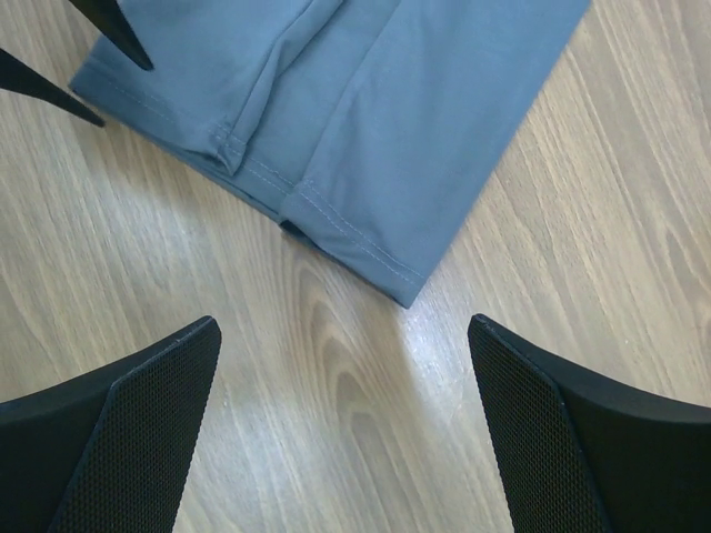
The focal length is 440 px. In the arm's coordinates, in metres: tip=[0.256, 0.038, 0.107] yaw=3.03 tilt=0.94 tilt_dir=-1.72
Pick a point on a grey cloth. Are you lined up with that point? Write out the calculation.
Grey cloth: pixel (361, 119)
Going straight down, the gripper lands at: (338, 316)
Gap right in the image ~ 0.013 m
Gap up in the image ~ 0.113 m
Image right, in the arm's axes = (cos(yaw), sin(yaw)) = (cos(3.03), sin(3.03)) = (-0.994, 0.111)
Image up, in the arm's axes = (-sin(yaw), cos(yaw)) = (-0.111, -0.994)
Move = gap right * image right + gap up * image up = 0.013 * (-0.994, 0.111) + 0.113 * (-0.111, -0.994) = (-0.025, -0.111) m
Goal = tip + move = (0.256, 0.038) + (-0.025, -0.111) = (0.231, -0.073) m
Distance to move = sqrt((-0.025)**2 + (-0.111)**2) = 0.114 m
Lined up (within 0.02 m)? 0.114 >= 0.02, so no
